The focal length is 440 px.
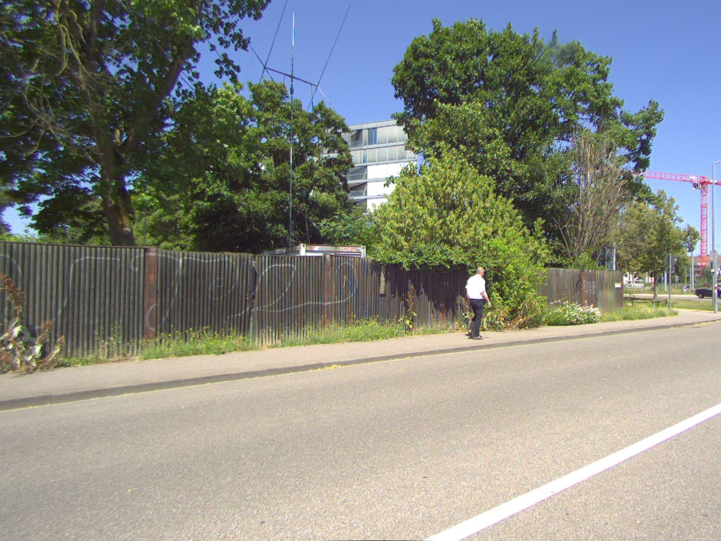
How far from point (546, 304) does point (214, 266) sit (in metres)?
11.6

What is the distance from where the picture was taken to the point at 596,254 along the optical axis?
839 inches

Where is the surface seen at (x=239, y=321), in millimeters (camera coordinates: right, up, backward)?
(-2648, -1080, -9930)

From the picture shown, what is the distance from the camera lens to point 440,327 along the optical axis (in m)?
12.6

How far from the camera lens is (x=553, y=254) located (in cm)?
1913

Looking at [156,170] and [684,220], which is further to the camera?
[684,220]

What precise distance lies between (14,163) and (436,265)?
13466 mm

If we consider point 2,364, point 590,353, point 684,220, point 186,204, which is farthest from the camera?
point 684,220

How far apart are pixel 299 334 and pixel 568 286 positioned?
1192cm

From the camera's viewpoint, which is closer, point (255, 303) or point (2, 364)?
point (2, 364)

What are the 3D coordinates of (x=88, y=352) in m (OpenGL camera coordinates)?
(-4.90, -1.42, -8.28)

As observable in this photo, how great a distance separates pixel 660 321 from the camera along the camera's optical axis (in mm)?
16205

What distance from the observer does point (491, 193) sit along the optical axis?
21.0 metres

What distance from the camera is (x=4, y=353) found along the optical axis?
701cm

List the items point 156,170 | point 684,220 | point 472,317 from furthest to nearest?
point 684,220 → point 156,170 → point 472,317

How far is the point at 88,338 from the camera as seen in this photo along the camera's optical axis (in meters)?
8.36

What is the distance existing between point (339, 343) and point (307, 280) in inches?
68.1

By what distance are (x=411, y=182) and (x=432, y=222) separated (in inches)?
69.3

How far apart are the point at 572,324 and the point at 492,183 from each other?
872cm

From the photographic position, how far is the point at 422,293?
1295cm

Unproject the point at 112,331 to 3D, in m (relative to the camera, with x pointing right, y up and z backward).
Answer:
(-4.56, -1.08, -8.42)

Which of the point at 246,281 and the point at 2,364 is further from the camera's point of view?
the point at 246,281

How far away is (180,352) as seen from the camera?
8873 mm
